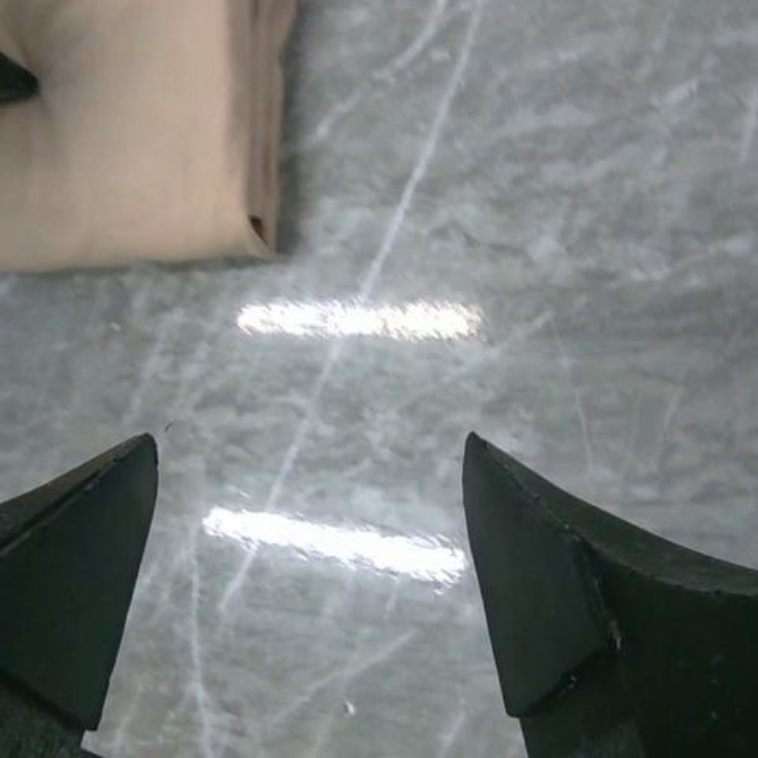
**Question:** the tan cloth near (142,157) less than 59 cm from the end effector fingertips
[1] Yes [2] No
**Answer:** 1

